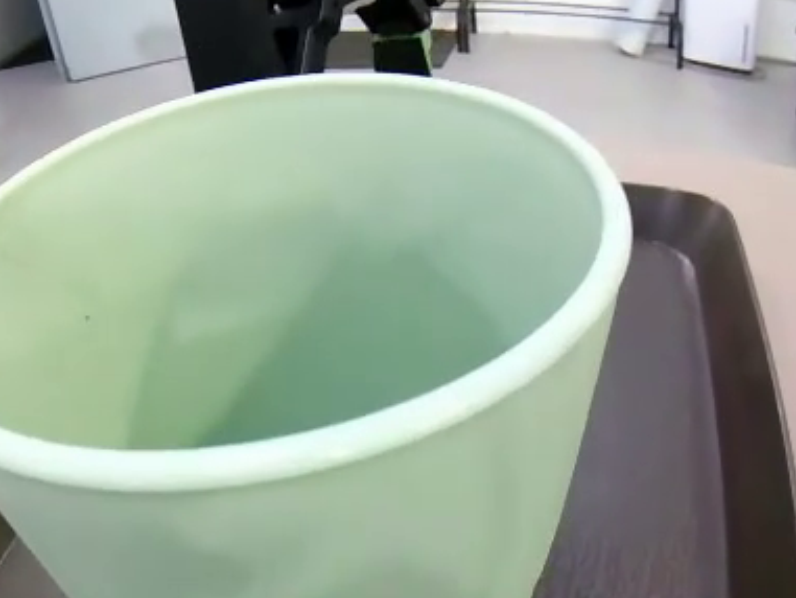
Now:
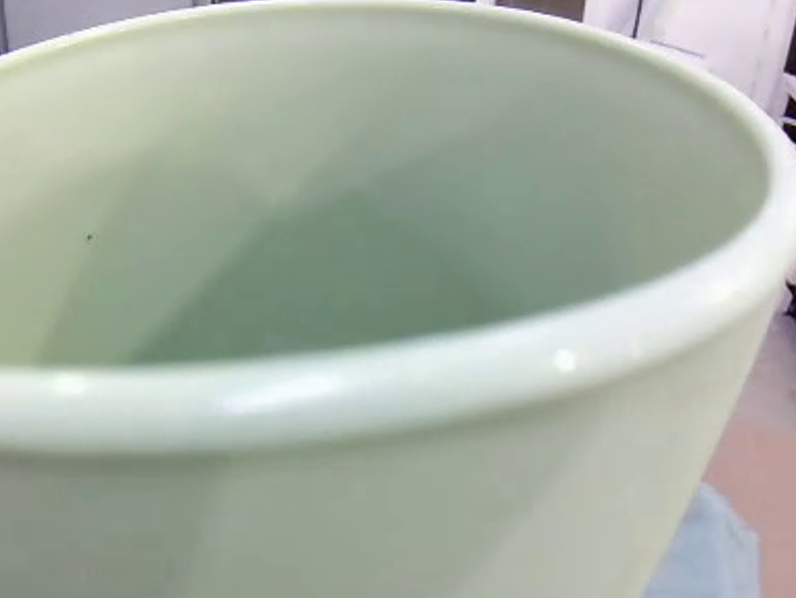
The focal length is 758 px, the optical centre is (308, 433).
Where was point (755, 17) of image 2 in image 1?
out of view
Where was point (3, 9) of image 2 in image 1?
out of view
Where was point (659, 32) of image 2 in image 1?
out of view
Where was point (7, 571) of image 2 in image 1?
on the gripper
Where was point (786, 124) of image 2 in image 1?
out of view
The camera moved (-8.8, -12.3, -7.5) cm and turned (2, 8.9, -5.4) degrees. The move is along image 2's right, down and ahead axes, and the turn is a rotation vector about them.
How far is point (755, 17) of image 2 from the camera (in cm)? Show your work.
Same point in image 1: out of view, so can't triangulate
Depth ≈ 272.0 cm
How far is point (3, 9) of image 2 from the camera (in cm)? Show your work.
Same point in image 1: out of view, so can't triangulate
Depth ≈ 332.2 cm
